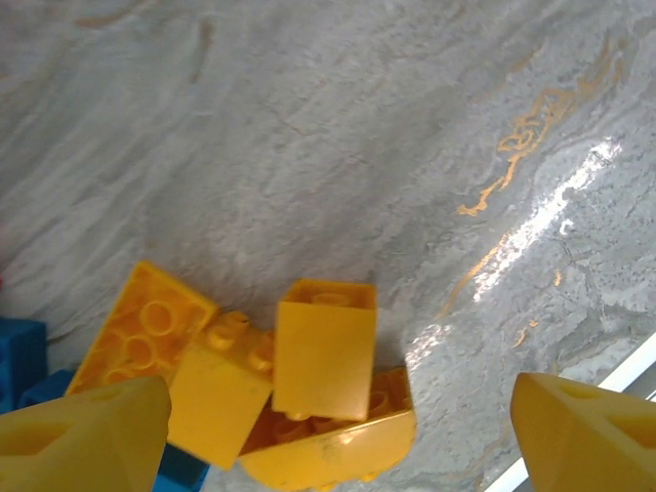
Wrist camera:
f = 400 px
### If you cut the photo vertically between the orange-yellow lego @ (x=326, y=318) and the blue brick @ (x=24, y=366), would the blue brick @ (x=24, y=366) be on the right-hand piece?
No

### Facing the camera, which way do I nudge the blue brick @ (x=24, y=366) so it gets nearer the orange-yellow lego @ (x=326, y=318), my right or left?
Left

